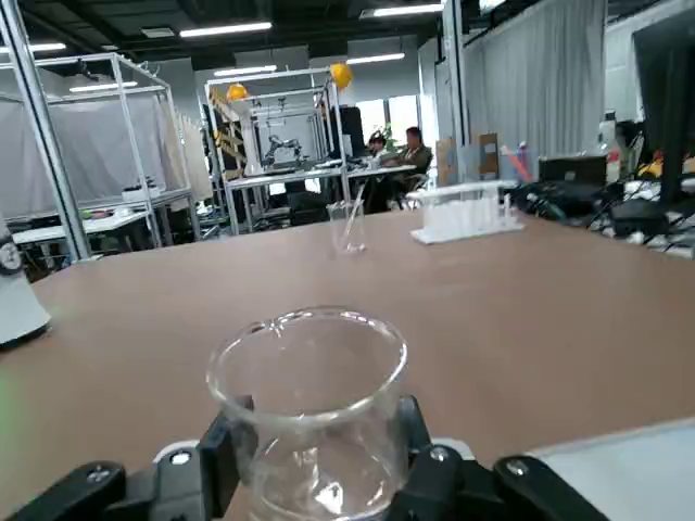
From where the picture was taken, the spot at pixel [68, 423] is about 37.2cm away.
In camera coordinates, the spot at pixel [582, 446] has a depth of 21.7cm.
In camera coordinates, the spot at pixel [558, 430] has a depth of 28.8cm.
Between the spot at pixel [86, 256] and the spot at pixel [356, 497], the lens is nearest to the spot at pixel [356, 497].
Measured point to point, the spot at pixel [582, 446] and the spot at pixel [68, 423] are 40.5cm apart.
